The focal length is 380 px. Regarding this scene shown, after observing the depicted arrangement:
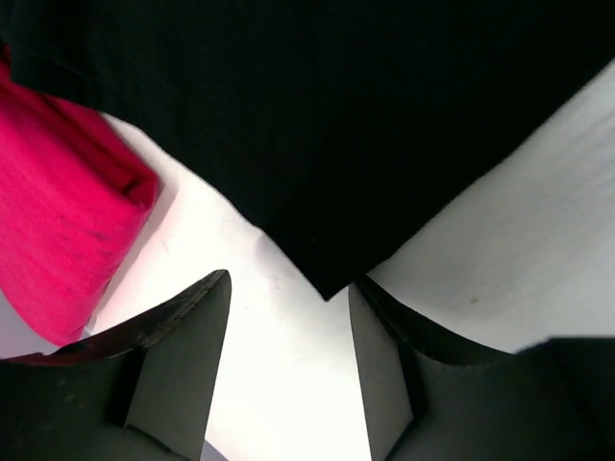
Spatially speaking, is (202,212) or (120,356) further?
(202,212)

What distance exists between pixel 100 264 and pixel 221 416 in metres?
0.156

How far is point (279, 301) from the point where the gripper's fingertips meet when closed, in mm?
34

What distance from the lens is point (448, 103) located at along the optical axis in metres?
0.096

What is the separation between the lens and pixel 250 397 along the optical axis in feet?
0.800

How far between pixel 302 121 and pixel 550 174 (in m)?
0.071

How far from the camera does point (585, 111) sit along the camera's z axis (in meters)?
0.088

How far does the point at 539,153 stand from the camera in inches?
3.80

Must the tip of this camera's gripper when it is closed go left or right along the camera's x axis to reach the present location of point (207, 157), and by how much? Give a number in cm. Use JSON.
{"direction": "left", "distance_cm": 3.2}

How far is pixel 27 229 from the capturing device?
193 millimetres

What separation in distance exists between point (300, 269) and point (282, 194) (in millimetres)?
35

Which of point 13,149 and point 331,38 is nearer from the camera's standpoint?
point 331,38

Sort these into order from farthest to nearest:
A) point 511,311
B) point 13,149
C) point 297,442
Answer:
point 297,442, point 13,149, point 511,311

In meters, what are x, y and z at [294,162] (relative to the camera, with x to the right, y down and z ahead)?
(-0.003, -0.025, 0.128)

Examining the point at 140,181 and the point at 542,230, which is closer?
the point at 542,230

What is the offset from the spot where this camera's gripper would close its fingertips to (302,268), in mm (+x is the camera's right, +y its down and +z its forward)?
(5, -4, 6)

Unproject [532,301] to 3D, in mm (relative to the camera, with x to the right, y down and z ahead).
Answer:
(73, 20, 118)

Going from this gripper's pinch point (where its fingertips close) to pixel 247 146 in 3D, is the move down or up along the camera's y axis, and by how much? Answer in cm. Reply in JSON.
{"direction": "up", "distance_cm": 4.9}

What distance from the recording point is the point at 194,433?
0.105 m

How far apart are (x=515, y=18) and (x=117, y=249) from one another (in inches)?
7.14

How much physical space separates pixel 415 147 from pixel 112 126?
0.136 metres

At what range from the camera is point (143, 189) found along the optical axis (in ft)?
0.553

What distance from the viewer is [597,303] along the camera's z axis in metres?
0.109

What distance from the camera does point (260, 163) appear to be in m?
0.136

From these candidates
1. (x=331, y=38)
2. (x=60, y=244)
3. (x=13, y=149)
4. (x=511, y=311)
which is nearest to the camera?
(x=331, y=38)

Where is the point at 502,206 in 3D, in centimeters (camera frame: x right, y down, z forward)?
(5.7, -0.9, 10.8)

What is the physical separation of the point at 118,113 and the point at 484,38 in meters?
0.136
